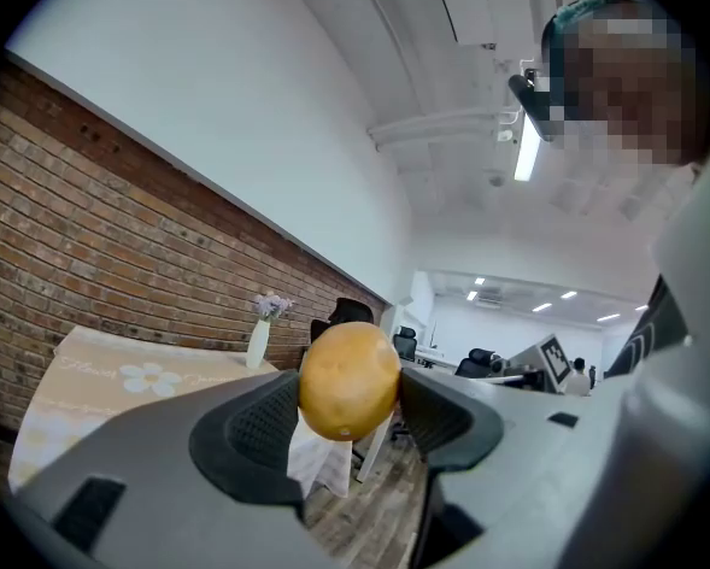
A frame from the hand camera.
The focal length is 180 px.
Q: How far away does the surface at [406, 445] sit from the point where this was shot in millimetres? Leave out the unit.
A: 1472
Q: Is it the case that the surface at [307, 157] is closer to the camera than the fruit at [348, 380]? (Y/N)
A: N
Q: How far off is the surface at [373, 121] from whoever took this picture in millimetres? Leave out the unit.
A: 1507
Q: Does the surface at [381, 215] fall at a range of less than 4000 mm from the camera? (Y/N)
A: Y
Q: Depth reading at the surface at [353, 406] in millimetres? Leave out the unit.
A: 85
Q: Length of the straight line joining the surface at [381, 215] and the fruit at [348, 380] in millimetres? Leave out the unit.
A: 2053
